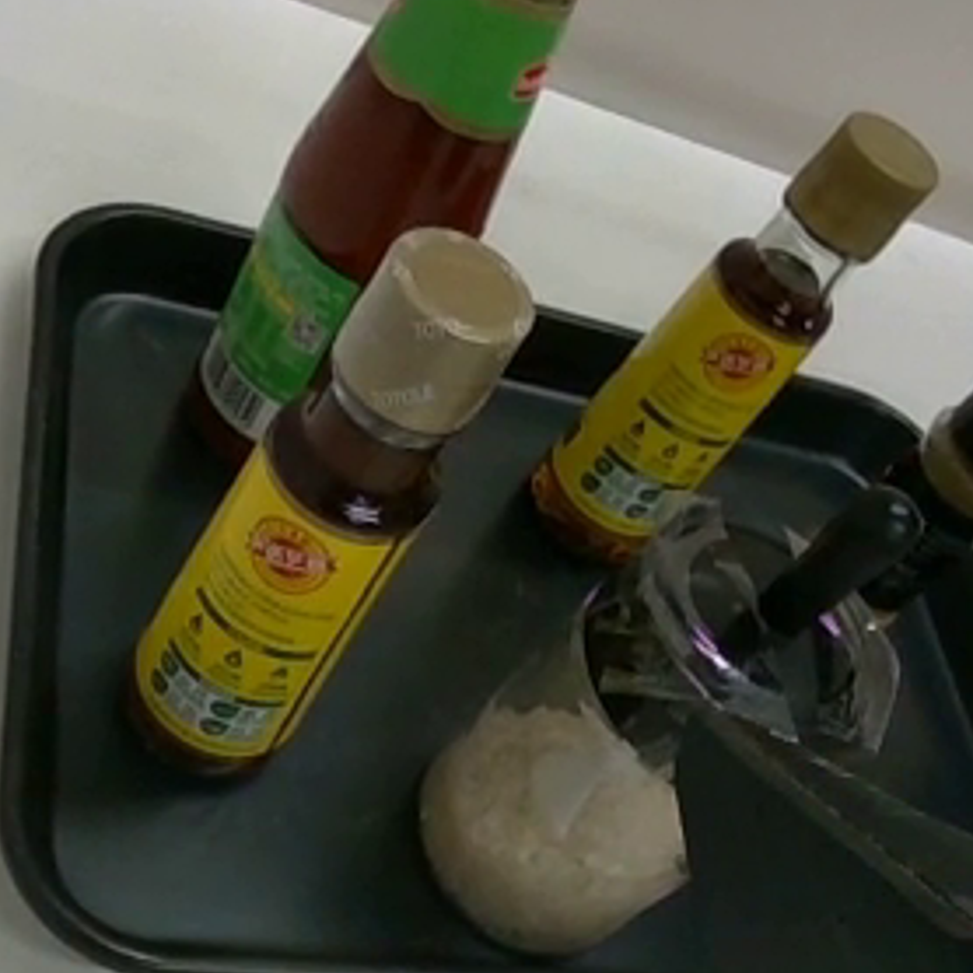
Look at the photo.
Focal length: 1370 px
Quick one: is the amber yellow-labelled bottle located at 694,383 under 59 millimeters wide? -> Yes
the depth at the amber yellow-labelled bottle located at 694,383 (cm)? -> Approximately 38.0 centimeters
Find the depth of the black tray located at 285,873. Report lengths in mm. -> Approximately 332 millimeters
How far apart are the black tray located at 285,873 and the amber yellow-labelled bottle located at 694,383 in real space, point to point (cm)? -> Approximately 17.6 centimeters
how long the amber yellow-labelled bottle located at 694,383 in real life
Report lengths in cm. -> Approximately 15.0 centimeters
